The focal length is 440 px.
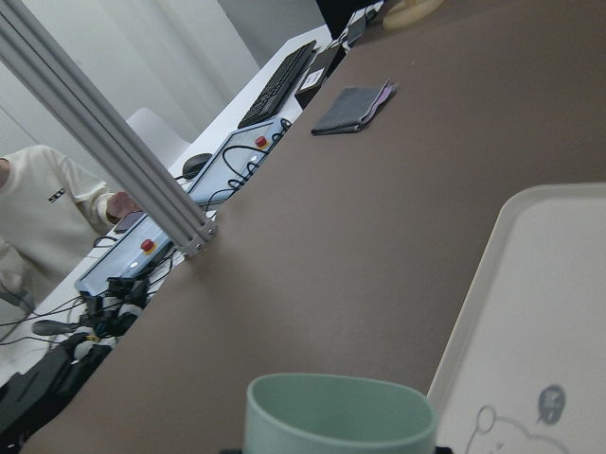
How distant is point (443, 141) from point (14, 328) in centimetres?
113.7

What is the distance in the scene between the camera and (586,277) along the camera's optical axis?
34.8cm

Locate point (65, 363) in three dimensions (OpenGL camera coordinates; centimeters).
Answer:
(-35.1, -19.9, -65.0)

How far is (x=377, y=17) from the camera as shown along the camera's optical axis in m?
1.100

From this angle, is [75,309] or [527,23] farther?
[75,309]

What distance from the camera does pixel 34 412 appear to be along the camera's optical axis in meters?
0.591

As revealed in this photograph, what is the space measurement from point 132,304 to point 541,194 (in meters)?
0.631

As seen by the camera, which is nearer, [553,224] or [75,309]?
[553,224]

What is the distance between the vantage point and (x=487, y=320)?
1.206ft

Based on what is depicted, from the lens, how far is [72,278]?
114.9cm

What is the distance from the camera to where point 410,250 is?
1.564 feet

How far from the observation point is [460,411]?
32.7 cm

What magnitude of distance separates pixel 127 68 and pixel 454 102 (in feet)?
7.048

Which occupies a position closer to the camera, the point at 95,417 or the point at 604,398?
the point at 604,398

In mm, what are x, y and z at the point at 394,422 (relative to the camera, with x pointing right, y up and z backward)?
(35, -75, -172)

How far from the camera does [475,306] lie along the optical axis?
1.253 feet

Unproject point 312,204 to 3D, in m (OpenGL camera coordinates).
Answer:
(0.014, 0.036, -0.643)

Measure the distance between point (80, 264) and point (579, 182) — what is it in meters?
1.158

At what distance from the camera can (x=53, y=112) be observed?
0.552 meters

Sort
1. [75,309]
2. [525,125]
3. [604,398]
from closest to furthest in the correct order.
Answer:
1. [604,398]
2. [525,125]
3. [75,309]

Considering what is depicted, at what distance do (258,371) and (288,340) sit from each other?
4.4 centimetres

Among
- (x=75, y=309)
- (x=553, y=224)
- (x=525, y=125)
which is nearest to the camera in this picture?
(x=553, y=224)

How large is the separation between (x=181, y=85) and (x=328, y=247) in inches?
89.29
